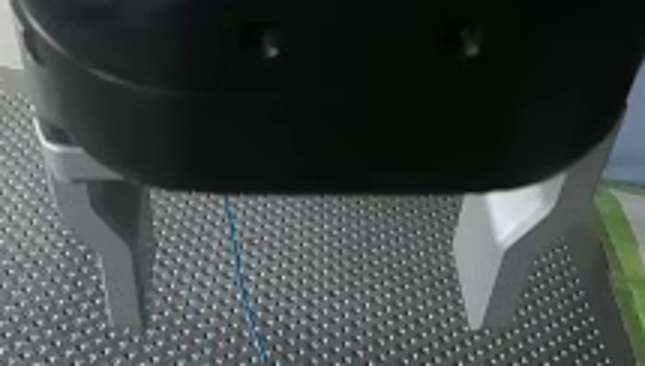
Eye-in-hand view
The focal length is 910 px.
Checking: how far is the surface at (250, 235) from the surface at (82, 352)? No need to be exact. 238 millimeters
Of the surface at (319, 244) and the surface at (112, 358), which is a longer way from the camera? The surface at (319, 244)
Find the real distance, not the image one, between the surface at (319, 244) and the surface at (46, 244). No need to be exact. 267 millimeters
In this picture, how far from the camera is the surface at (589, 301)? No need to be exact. 922 millimeters
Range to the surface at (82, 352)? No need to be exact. 708 millimeters
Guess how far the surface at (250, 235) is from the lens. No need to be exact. 895 millimeters
